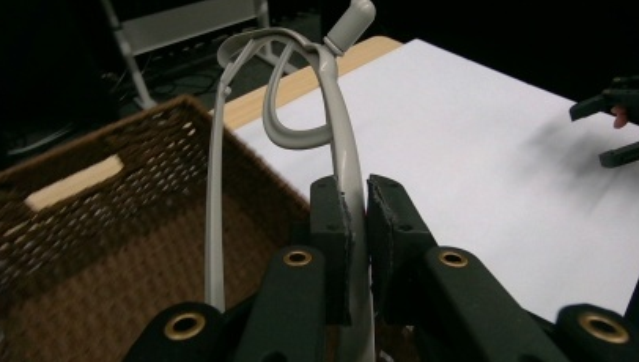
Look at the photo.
Prompt: Tell which is farther away: pixel [625, 101] or pixel [548, 99].
Response: Pixel [548, 99]

Prompt: Report the depth value at pixel [318, 62]. Measure in cm.
Response: Approx. 18.0 centimeters

Prompt: Give the 3D distance separating pixel [81, 240] and pixel [262, 73]. Measure in cm.
Response: Approx. 165.0 centimeters

Prompt: Depth to pixel [257, 221], please. Measure in cm.
Response: Approx. 38.8 centimeters

Prompt: Pixel [81, 240] — depth (cm)?
Response: Approx. 36.4 centimeters

Prompt: Find the distance between pixel [262, 73] and the camera. Measure in cm.
Response: Approx. 187.8 centimeters

